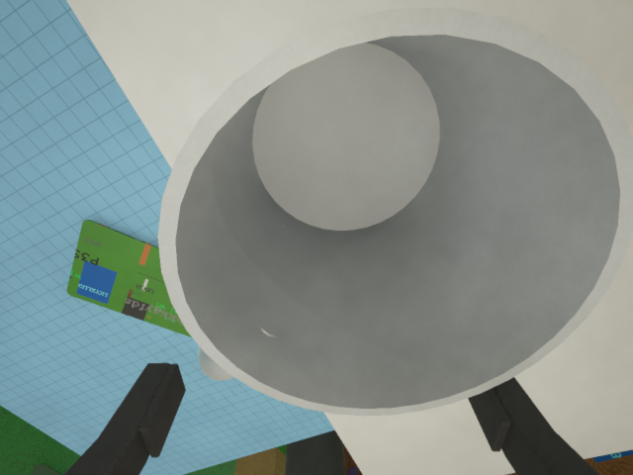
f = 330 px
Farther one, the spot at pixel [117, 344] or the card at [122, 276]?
the spot at pixel [117, 344]
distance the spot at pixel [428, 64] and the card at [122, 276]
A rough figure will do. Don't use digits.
one hundred seventy-seven millimetres
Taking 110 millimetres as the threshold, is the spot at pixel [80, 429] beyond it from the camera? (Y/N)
Y
